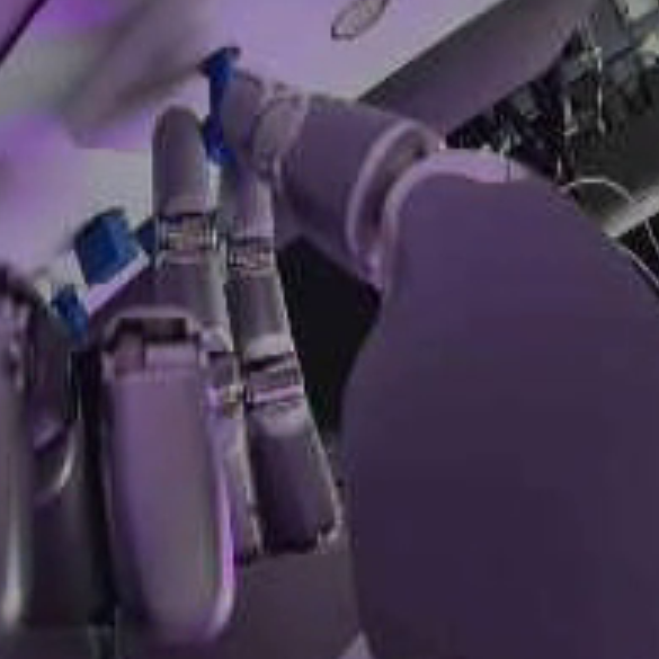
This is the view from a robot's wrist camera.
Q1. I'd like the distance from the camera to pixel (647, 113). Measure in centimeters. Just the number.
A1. 125.6

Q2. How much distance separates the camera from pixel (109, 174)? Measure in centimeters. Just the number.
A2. 14.7

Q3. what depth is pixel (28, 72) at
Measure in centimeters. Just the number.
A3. 8.3

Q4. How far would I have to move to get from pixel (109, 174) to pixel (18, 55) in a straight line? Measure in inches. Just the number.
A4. 2.8

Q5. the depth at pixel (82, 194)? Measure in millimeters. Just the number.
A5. 146

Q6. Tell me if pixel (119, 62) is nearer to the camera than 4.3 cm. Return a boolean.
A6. false

